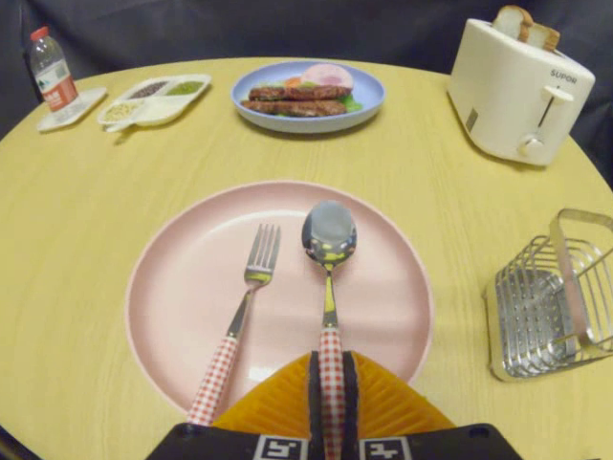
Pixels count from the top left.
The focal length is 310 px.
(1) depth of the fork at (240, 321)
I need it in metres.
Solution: about 0.183 metres
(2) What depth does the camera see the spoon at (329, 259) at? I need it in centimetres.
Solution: about 19.3 centimetres
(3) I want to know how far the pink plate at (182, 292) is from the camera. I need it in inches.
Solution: about 8.0 inches
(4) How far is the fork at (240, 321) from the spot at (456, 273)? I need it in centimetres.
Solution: about 16.8 centimetres
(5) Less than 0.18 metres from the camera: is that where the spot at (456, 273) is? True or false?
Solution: false
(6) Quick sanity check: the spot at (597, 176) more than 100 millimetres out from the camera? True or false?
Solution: true
